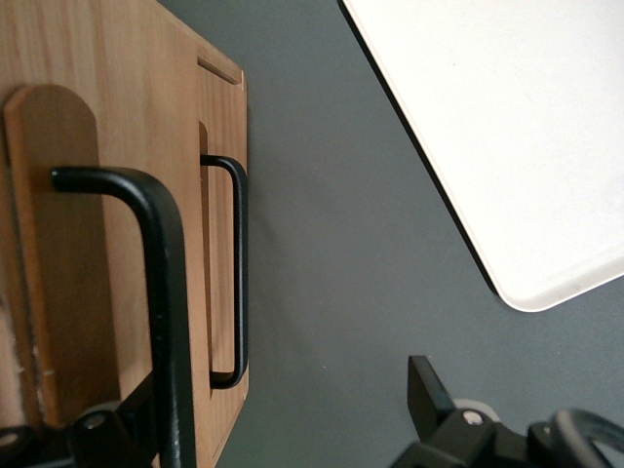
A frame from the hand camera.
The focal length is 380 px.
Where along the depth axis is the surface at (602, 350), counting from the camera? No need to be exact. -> around 38 cm
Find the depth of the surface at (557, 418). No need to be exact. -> around 9 cm
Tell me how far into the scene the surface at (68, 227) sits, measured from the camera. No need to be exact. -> around 11 cm
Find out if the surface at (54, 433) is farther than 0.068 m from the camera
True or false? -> true
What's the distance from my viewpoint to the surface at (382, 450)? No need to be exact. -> around 43 cm
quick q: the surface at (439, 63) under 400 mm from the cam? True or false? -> true
